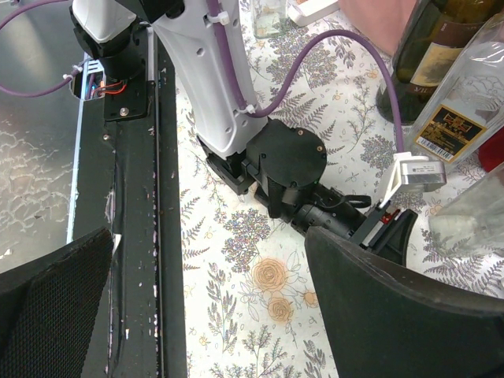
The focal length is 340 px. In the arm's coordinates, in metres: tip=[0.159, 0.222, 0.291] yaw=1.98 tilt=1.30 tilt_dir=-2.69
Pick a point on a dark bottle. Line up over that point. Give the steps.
Dark bottle: at (446, 21)
Going straight down, the gripper lands at: (248, 304)
Offset right in the image: about 0.205 m
Offset up in the image: about 0.232 m
Image right, in the arm's axes = (cos(yaw), sin(yaw)) = (cos(1.98), sin(1.98)) = (-0.398, 0.917)
Image up, in the arm's axes = (-sin(yaw), cos(yaw)) = (-0.917, -0.398)
Move = offset right * image right + offset up * image up = 0.205 * (-0.398, 0.917) + 0.232 * (-0.917, -0.398) = (-0.294, 0.096) m
Target = tip + move = (0.159, 0.222) + (-0.294, 0.096) = (-0.135, 0.318) m
Distance to move = sqrt((-0.294)^2 + 0.096^2) = 0.309 m
Lined up to begin with (within 0.02 m)? 0.309 >= 0.02, so no
